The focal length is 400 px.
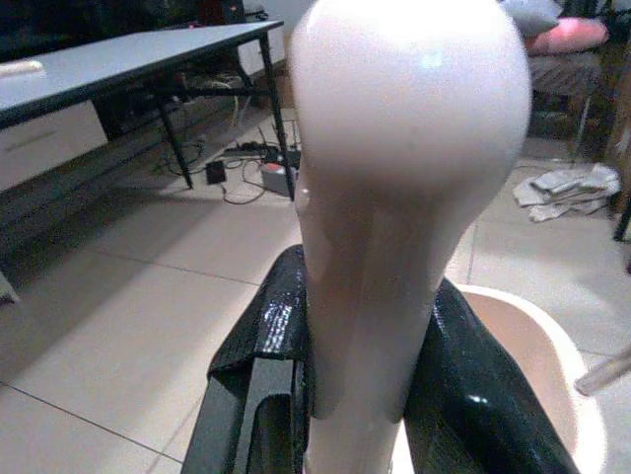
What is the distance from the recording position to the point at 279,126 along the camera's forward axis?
1.39 meters

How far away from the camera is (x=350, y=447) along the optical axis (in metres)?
0.08

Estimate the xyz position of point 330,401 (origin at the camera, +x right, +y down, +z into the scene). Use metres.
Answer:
(0.002, 0.029, 0.071)

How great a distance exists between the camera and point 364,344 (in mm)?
61

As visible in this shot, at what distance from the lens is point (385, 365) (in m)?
0.07

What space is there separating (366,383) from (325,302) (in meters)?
0.02

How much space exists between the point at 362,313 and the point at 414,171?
0.85 inches

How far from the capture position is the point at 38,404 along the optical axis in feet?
3.07

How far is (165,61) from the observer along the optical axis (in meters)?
0.90

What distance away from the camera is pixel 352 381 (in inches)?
2.62

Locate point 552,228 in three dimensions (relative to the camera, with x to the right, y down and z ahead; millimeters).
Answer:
(720, -29, 1232)

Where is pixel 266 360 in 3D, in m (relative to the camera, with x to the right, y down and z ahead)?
(-0.008, 0.018, 0.060)

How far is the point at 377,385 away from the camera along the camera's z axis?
0.07 meters

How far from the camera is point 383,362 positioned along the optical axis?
64mm

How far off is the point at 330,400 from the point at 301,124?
4.7cm

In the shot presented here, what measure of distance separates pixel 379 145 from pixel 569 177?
4.957ft
